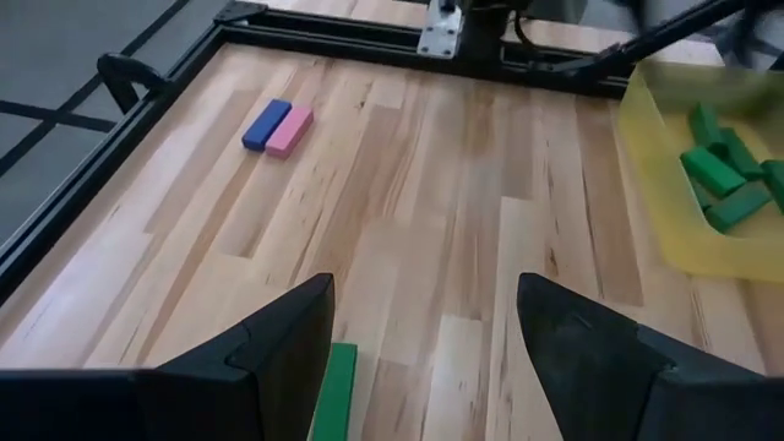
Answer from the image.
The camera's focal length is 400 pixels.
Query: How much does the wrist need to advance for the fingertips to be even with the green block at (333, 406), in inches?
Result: About 4.9 in, forward only.
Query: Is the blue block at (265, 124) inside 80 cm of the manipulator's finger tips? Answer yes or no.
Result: Yes
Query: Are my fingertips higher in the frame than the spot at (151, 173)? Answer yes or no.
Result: No.
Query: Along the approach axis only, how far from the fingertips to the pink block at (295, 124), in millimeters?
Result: 368 mm ahead.
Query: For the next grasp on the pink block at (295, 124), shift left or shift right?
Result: The pink block at (295, 124)? left.
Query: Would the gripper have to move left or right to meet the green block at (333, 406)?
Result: Left, judging by the image.
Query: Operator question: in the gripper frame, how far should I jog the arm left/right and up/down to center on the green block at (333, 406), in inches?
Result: Move 2.1 in left and 6.4 in down.
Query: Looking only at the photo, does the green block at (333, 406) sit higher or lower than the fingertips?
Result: The green block at (333, 406) is lower in the photo.
